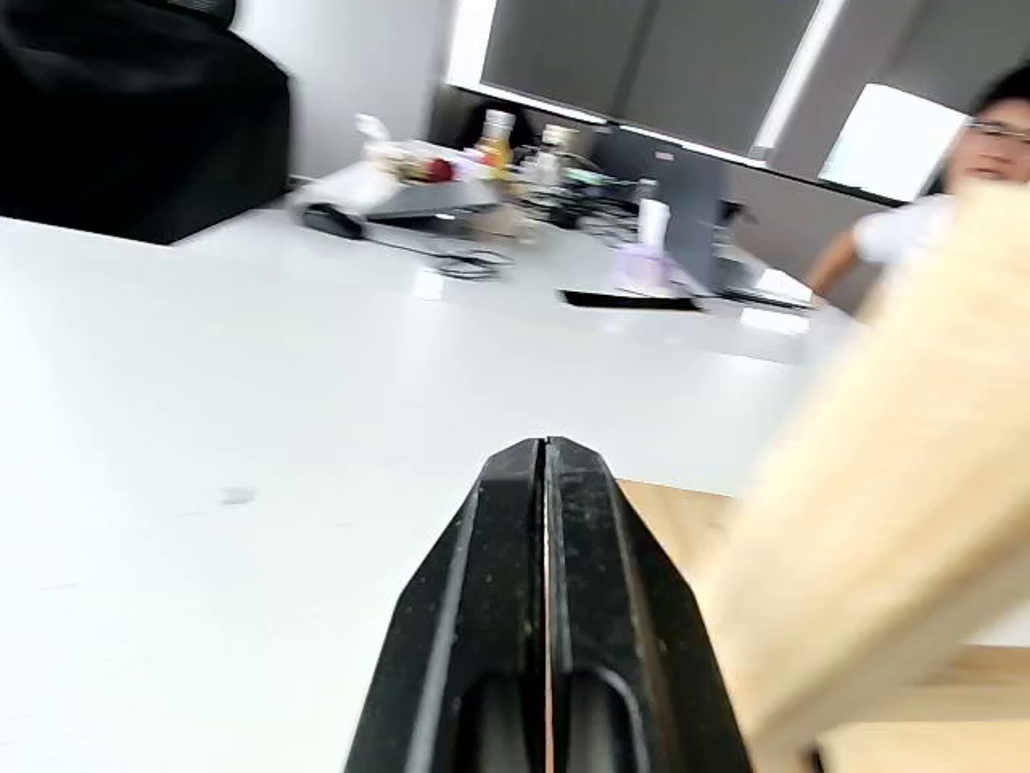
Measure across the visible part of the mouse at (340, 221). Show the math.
Real size ≈ 9.1 cm
Edges: (302, 211), (364, 228)
Size in pixels = √((364 − 302)² + (228 − 211)²) = 64 px
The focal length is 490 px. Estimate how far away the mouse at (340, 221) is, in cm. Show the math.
Distance = focal length × real size / size in pixels = 490 × 9.1 / 64 = 69.7 cm
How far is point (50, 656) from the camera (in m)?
0.191
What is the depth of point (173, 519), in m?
0.257
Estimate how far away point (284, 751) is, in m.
0.185
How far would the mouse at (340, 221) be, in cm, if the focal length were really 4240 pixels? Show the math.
Distance = focal length × real size / size in pixels = 4240 × 9.1 / 64 = 602.9 cm
